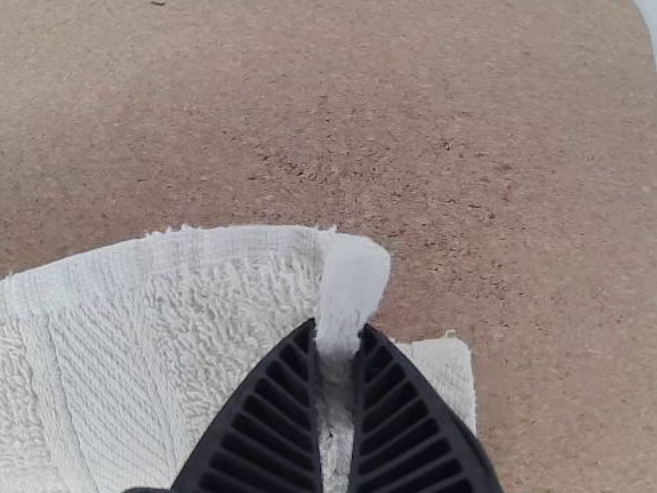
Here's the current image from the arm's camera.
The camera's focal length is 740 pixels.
- the surface at (588,167) to the surface at (131,67) straight line: 157 millimeters.
- the surface at (508,44) z distance from camera: 240 millimeters.
- Euclidean distance the surface at (508,44) to the surface at (132,29): 133 millimeters.
- the surface at (252,15) distance from the surface at (61,23): 74 millimeters.
- the surface at (252,15) distance from viewpoint: 246 millimeters.
- the surface at (588,167) distance from lens: 223 millimeters.
- the surface at (131,67) distance from lens: 239 millimeters.
